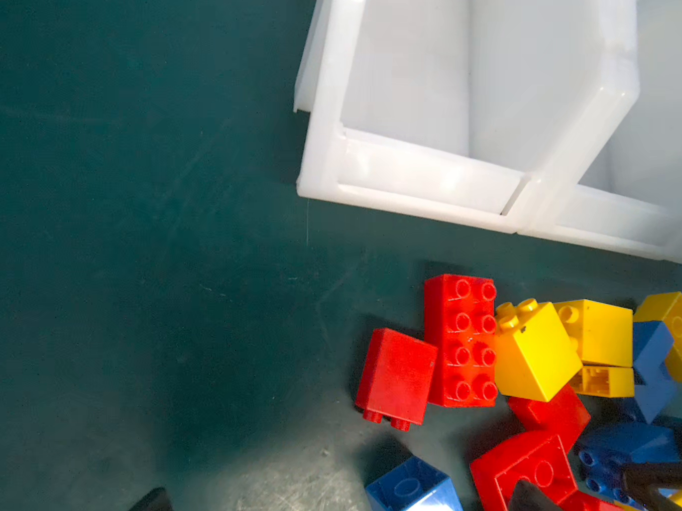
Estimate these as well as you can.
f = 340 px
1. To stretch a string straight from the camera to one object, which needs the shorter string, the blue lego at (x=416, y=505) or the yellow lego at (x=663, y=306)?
The blue lego.
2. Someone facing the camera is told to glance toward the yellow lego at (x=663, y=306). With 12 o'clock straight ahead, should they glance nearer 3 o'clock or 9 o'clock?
9 o'clock.
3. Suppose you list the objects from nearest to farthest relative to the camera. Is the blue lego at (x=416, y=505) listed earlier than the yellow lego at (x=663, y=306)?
Yes.
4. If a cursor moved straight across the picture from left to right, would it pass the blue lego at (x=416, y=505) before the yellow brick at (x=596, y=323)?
Yes.
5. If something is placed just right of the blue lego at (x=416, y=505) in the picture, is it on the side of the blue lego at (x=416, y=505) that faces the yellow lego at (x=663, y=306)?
Yes.
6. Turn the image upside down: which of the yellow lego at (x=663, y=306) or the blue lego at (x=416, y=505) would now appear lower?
The yellow lego.
